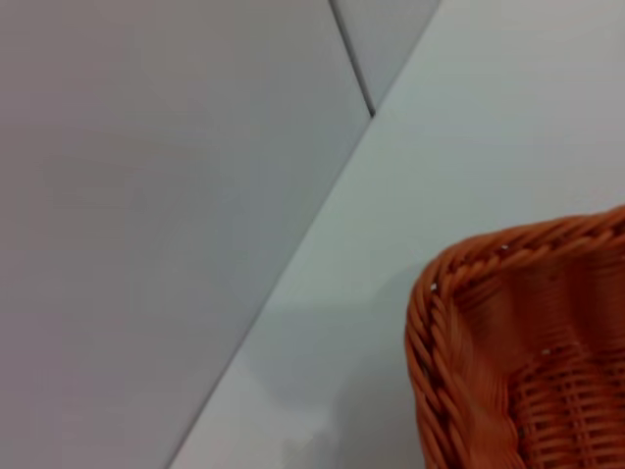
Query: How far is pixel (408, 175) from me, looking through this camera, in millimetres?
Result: 418 mm
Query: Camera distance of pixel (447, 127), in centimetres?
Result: 42.6 cm
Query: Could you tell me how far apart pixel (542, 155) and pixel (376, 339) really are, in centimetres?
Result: 16.4 cm
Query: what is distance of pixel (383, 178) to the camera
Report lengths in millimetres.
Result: 423 mm
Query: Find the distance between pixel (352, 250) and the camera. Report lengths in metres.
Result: 0.408 m
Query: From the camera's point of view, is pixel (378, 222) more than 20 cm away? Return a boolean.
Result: true
